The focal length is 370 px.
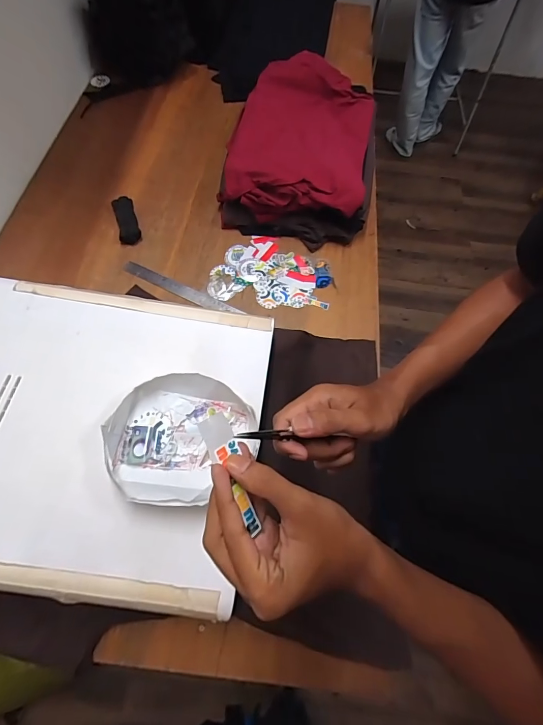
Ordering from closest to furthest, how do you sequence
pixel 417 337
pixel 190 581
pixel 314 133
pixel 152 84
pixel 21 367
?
1. pixel 190 581
2. pixel 21 367
3. pixel 314 133
4. pixel 152 84
5. pixel 417 337

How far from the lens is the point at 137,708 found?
128.4 centimetres

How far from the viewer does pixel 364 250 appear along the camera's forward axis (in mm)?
867

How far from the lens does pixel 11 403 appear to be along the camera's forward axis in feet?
1.810

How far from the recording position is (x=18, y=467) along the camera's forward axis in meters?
0.527

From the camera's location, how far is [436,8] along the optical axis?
1344 millimetres

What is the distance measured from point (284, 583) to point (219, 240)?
2.458 ft

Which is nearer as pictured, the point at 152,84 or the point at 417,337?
the point at 152,84

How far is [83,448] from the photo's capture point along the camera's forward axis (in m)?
0.539

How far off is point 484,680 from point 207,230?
2.796 ft

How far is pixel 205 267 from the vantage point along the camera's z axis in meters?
0.847

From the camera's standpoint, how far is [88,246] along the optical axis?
0.830 metres

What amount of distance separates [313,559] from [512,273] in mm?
361

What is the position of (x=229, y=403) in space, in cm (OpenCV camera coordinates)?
(-6.1, 5.2, 56.3)

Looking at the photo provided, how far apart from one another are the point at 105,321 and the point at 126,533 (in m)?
0.303

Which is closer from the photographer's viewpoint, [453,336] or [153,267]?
[453,336]

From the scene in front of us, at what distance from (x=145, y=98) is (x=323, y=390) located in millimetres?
1168

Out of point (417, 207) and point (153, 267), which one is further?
point (417, 207)

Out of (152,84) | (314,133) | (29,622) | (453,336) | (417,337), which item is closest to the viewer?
(453,336)

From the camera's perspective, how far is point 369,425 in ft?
1.093

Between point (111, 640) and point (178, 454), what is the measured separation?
307 millimetres

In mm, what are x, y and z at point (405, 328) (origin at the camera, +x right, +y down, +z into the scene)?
(611, -176, 1662)

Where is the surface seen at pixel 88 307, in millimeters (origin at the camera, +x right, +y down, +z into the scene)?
(-297, -98, 599)
